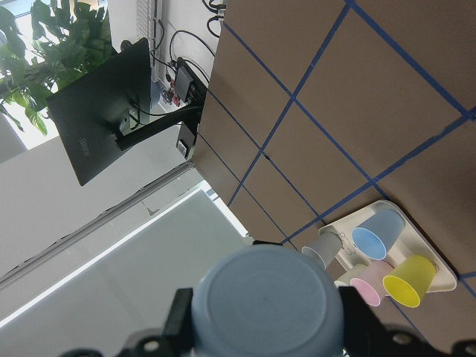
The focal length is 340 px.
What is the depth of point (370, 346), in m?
0.113
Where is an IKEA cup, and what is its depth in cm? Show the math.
Location: (407, 282)
Opposite edges: (396, 300), (422, 255)
Apparent size = √((422 − 396)² + (300 − 255)²) = 52 px
Actual size ≈ 10.3 cm
Distance from the camera = focal length × actual size / apparent size = 340 × 10.3 / 52 = 67.3 cm
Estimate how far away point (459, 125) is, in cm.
49.5
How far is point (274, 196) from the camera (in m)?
1.026
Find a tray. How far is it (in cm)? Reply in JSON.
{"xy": [410, 243], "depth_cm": 69.5}
